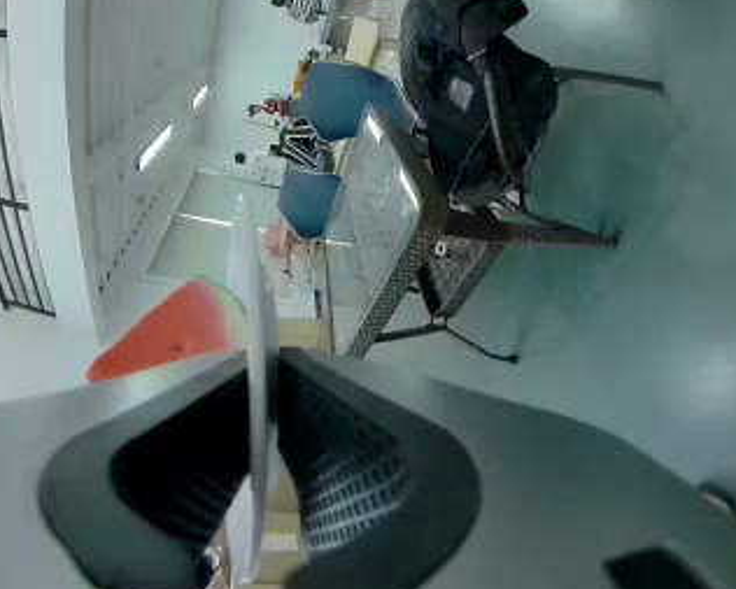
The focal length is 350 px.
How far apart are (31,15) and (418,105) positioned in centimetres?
239.0

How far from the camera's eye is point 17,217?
2222 mm

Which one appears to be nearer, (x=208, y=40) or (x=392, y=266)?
(x=392, y=266)

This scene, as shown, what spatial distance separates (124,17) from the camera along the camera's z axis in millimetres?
2101

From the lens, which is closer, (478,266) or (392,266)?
(392,266)

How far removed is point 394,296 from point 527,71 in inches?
23.12

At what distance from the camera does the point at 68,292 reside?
2765 millimetres

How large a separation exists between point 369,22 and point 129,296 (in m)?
4.293

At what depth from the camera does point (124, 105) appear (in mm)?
2798

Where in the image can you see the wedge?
(168, 329)

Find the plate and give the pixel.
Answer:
(262, 364)

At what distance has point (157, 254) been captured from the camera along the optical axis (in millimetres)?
4726

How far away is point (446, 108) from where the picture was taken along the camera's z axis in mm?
920

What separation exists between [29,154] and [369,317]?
9.023 feet

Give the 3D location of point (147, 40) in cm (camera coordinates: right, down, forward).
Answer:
(-250.5, -288.4, 280.4)

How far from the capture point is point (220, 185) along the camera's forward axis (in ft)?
21.552

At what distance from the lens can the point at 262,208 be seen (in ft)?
21.565

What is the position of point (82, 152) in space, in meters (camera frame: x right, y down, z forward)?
(-2.230, -1.010, 2.006)

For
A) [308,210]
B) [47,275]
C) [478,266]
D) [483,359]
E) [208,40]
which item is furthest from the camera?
[208,40]
